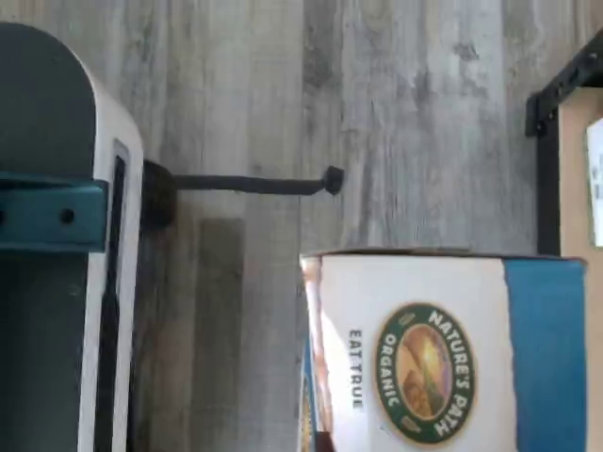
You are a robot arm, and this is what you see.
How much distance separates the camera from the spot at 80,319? approximately 35.6cm
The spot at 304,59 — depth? approximately 71.2cm
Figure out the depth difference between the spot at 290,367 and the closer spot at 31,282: approximately 29.6cm
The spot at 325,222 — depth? approximately 68.0cm
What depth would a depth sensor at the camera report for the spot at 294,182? approximately 68.9cm
